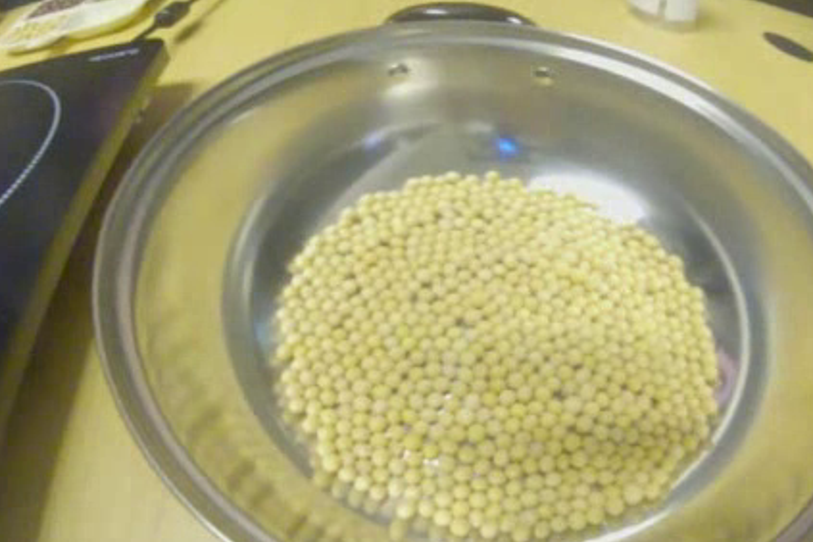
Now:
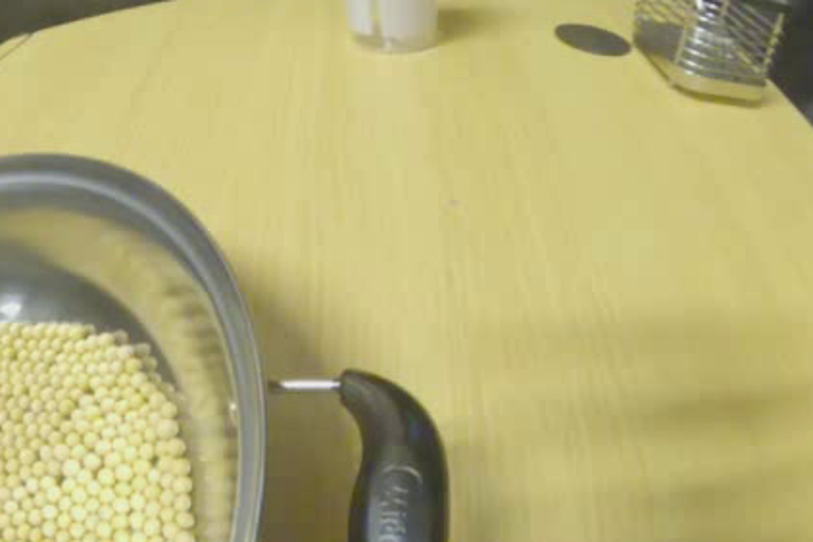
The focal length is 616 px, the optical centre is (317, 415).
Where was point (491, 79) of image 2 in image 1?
[745, 65]
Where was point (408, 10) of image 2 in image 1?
[687, 2]
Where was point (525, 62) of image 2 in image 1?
[759, 57]
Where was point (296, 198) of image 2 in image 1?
hidden
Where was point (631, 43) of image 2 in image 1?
out of view
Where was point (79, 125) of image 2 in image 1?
hidden
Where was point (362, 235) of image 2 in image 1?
hidden
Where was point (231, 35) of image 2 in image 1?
out of view
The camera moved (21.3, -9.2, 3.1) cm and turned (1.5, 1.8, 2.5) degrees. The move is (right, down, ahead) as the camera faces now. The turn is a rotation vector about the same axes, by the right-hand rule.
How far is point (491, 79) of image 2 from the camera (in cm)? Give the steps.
Match in image 1: (745, 65)
Lens distortion: too large to triangulate
Depth ≈ 31.6 cm
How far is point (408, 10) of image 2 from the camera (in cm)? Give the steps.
Match in image 1: (687, 2)
Lens distortion: too large to triangulate
Depth ≈ 31.0 cm
